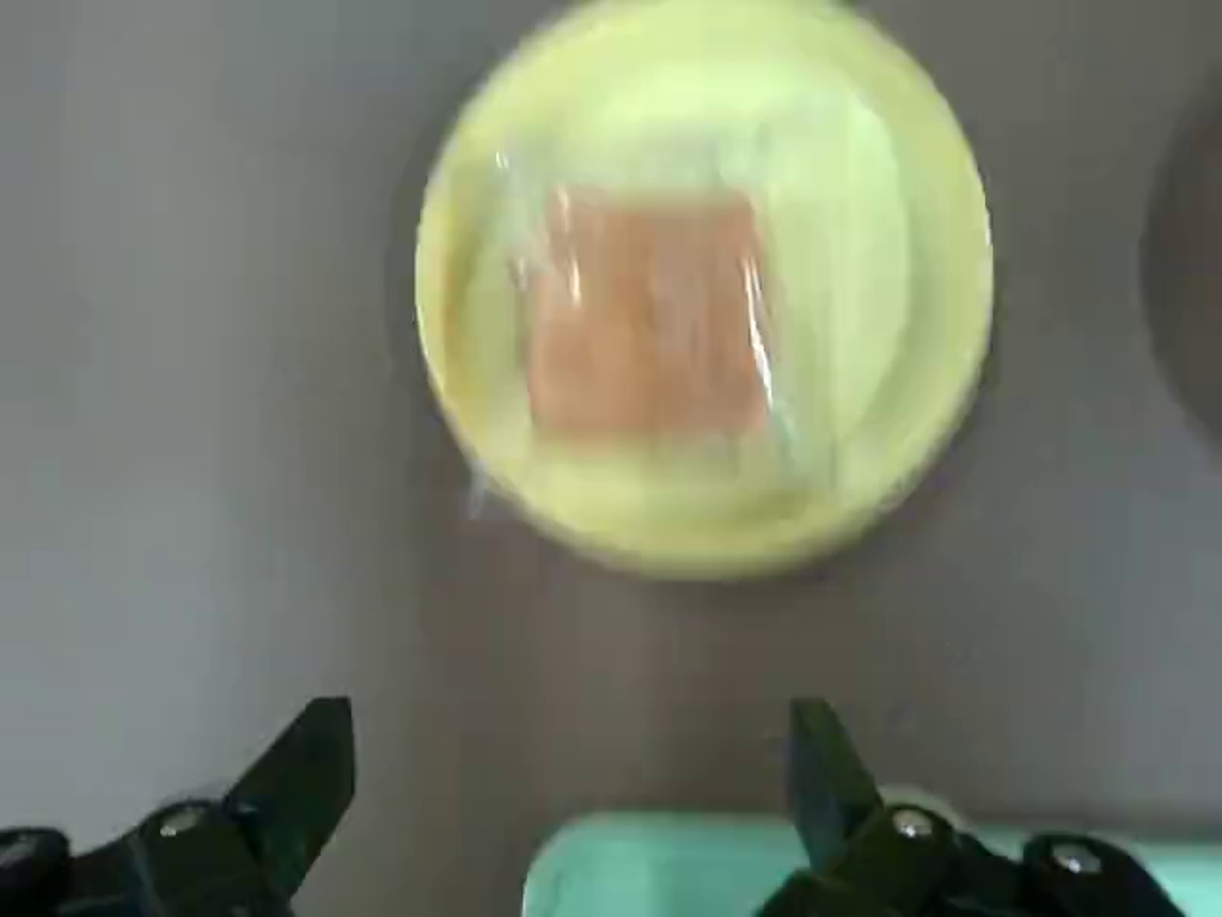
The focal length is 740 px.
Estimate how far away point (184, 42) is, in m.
0.27
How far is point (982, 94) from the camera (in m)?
0.24
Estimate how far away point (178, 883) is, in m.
0.08
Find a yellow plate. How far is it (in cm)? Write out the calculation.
Pixel: (917, 289)
Edges: (415, 289), (991, 289)
Size in the image = 991 - 415 = 576 px
Physical size ≈ 18.9 cm
Distance from the camera = focal length × physical size / size in the image = 740 × 18.9 / 576 = 24.3 cm
